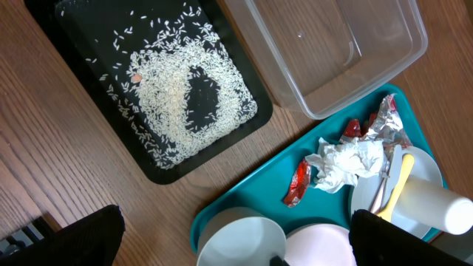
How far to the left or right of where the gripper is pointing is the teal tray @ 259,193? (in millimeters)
right: 34 millimetres
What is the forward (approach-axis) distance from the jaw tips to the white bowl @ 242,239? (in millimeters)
~174 millimetres
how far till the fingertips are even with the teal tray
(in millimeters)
~222 millimetres
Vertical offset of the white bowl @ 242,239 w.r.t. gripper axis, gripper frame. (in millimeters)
down: 219 millimetres
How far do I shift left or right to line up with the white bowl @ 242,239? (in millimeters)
right: 7 millimetres
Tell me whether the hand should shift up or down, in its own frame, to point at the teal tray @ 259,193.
down
